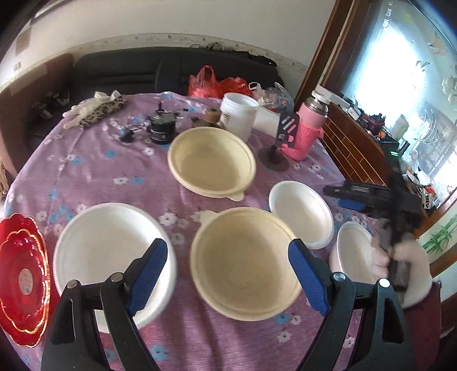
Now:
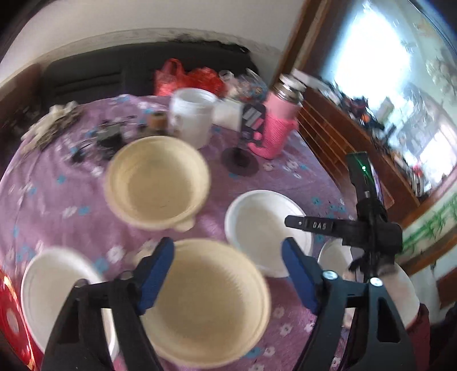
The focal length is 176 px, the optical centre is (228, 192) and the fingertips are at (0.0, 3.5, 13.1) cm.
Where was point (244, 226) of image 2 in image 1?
[282, 207]
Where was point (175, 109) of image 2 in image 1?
[224, 108]
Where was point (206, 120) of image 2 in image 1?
[250, 121]
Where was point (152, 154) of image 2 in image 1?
[206, 141]
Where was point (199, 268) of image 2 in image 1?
[247, 234]
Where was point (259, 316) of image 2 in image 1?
[294, 282]
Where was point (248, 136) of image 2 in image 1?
[283, 138]
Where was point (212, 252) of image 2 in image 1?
[259, 219]
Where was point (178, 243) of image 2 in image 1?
[232, 210]
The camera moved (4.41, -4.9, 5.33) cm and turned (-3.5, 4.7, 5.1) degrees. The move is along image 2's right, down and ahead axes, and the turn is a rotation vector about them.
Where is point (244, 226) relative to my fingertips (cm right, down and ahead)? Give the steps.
Same point in image 1: (282, 207)
Lens distortion: small
With the camera's turn undone = (282, 207) rotated by (3.5, -4.7, -5.1) degrees = (267, 192)
Shift in y = 192 - 226 = -34 px
Pixels from centre = 192 - 192 = 0 px
Depth = (focal length * move down - pixels from centre * move ahead) / shift = (176 * (-4.9) - 0 * 5.33) / (-34) = (-862.4 - 0) / (-34) = -862.4 / (-34) = 25.4 cm
Right of the camera ~ 2.4 cm
Down from the camera ~ 5.1 cm
Offset = (right, down, depth) - fingertips = (2.4, 5.1, 25.4) - (0.0, 3.5, 13.1) = (2.4, 1.6, 12.3) cm
Would the fingertips close on that exact spot? no
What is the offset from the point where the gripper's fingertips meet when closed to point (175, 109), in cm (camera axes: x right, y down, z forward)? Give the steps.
Same point in image 1: (224, 108)
Lens distortion: too large to triangulate
Depth ~ 27.9 cm
Right of the camera ~ -9.4 cm
Down from the camera ~ -14.9 cm
Offset = (right, down, depth) - fingertips = (-9.4, -14.9, 27.9) - (0.0, 3.5, 13.1) = (-9.4, -18.4, 14.8) cm
Would the fingertips close on that exact spot? no
